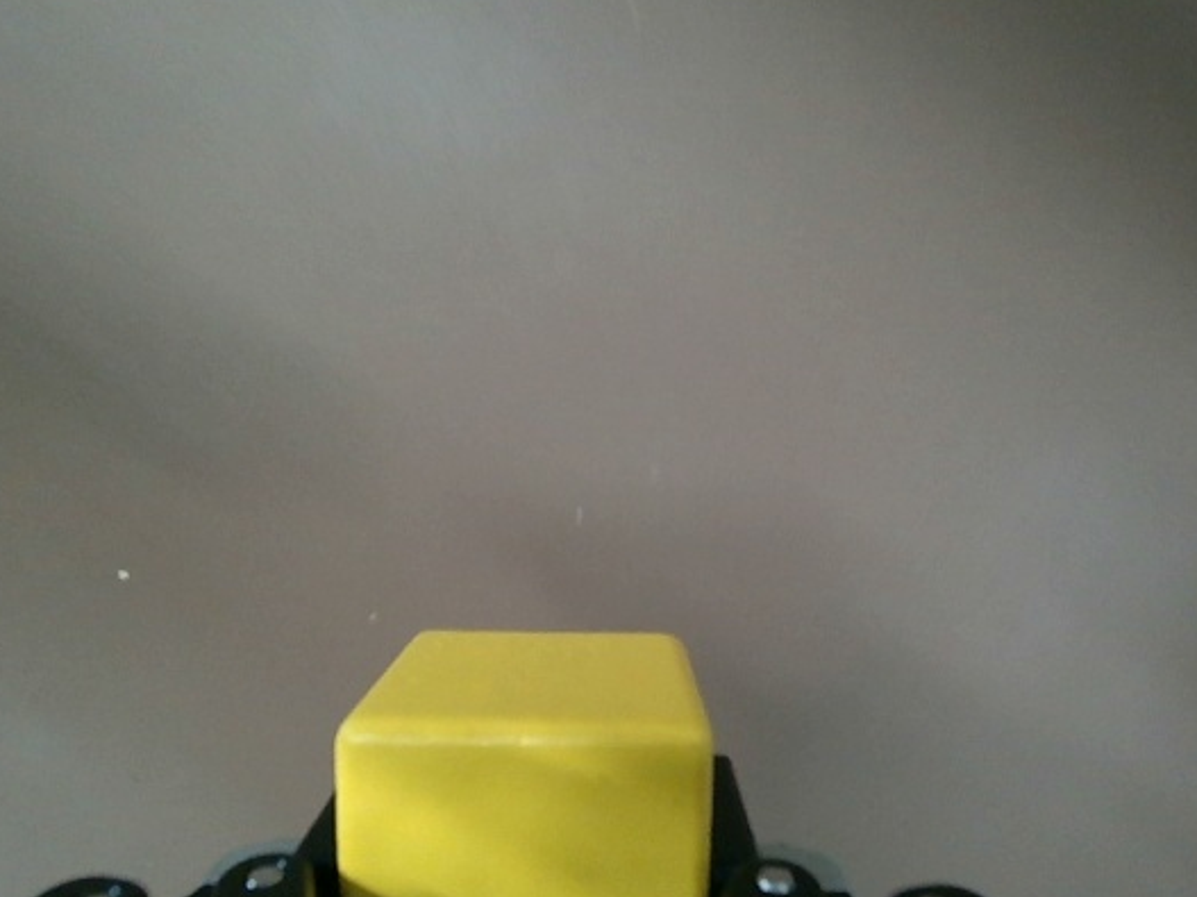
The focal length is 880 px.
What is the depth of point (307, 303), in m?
0.334
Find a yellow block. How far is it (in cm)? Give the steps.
Position in the image: (523, 775)
Opposite edges: (337, 827), (707, 827)
Size in the image = 707 - 337 = 370 px
Physical size ≈ 5.0 cm
Distance = focal length · physical size / size in the image = 880 · 5.0 / 370 = 11.9 cm
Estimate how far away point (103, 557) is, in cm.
35.4
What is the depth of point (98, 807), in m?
0.373
